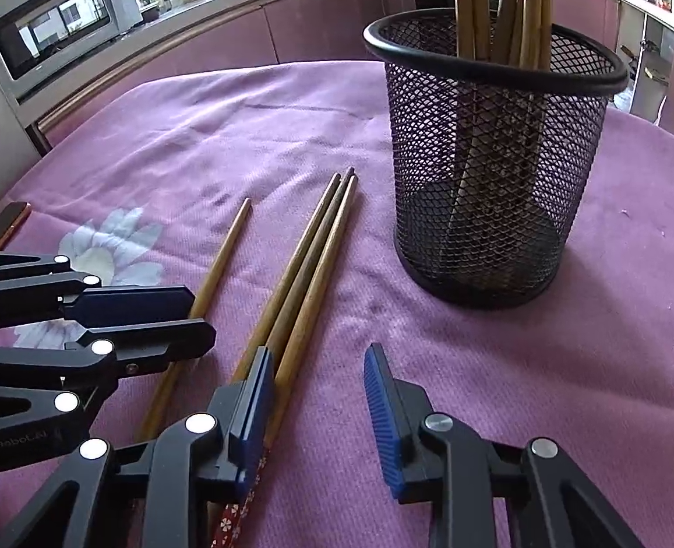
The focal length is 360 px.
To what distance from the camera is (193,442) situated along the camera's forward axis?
0.07 m

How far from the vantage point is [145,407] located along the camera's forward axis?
12.8 cm

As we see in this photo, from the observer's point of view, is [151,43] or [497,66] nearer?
[497,66]

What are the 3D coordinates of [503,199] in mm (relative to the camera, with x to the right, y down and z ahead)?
(50, -22, 98)

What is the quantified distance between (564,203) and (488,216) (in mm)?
28

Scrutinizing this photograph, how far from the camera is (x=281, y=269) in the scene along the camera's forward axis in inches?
6.46

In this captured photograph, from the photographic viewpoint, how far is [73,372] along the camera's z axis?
0.279ft

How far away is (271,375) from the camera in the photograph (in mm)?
112

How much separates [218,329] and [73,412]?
80 mm

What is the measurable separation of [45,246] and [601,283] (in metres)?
0.37

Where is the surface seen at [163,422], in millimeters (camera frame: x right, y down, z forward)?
(-69, 60, 123)

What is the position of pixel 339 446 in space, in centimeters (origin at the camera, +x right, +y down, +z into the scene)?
(0.1, 5.8, 11.1)

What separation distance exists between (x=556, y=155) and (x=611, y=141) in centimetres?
18.3

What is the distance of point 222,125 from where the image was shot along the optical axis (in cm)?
27.5

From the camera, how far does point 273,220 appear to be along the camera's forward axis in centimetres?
18.7

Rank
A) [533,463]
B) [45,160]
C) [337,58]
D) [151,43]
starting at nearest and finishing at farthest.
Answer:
[533,463], [45,160], [151,43], [337,58]

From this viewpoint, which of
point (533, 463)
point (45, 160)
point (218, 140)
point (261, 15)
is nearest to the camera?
point (533, 463)

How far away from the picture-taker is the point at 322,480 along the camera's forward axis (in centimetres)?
10.4

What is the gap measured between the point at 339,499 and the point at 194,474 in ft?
0.19

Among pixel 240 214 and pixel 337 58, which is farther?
pixel 337 58

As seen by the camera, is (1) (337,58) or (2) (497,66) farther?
(1) (337,58)

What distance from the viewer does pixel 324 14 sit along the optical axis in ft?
3.62

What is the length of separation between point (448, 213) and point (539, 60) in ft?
0.23
